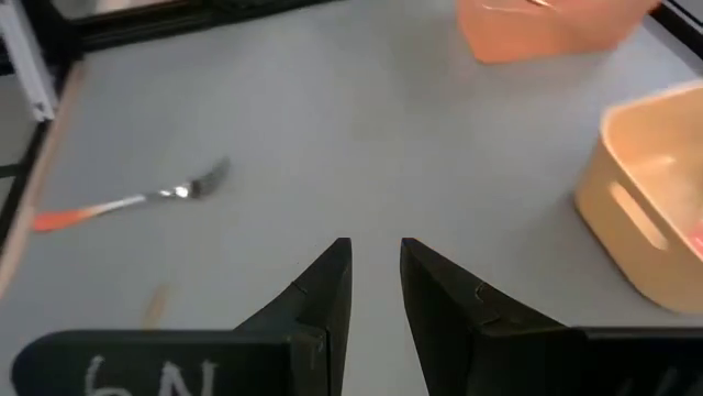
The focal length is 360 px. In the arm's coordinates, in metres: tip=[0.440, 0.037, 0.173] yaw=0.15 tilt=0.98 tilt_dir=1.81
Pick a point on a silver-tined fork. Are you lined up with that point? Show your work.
Silver-tined fork: pixel (196, 188)
Where the gripper would land, going straight down: (397, 365)
Gap right in the picture ~ -0.182 m
Gap up in the picture ~ 0.159 m
Picture right, in the arm's axes = (cos(yaw), sin(yaw)) = (cos(0.15), sin(0.15)) = (0.989, 0.149)
Picture up, in the arm's axes = (-sin(yaw), cos(yaw)) = (-0.149, 0.989)
Move = gap right * picture right + gap up * picture up = -0.182 * (0.989, 0.149) + 0.159 * (-0.149, 0.989) = (-0.204, 0.130) m
Goal = tip + move = (0.440, 0.037) + (-0.204, 0.130) = (0.236, 0.167) m
Length of the move = sqrt((-0.204)**2 + 0.130**2) = 0.242 m
Lined up (within 0.02 m)? 0.242 >= 0.02, so no
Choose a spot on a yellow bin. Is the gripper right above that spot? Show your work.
Yellow bin: pixel (653, 248)
Where the gripper would land, going straight down: (397, 365)
Gap right in the picture ~ 0.164 m
Gap up in the picture ~ 0.053 m
Picture right, in the arm's axes = (cos(yaw), sin(yaw)) = (cos(0.15), sin(0.15)) = (0.989, 0.149)
Picture up, in the arm's axes = (-sin(yaw), cos(yaw)) = (-0.149, 0.989)
Move = gap right * picture right + gap up * picture up = 0.164 * (0.989, 0.149) + 0.053 * (-0.149, 0.989) = (0.154, 0.077) m
Goal = tip + move = (0.440, 0.037) + (0.154, 0.077) = (0.594, 0.114) m
Length of the move = sqrt(0.154**2 + 0.077**2) = 0.172 m
Lined up (within 0.02 m)? 0.172 >= 0.02, so no
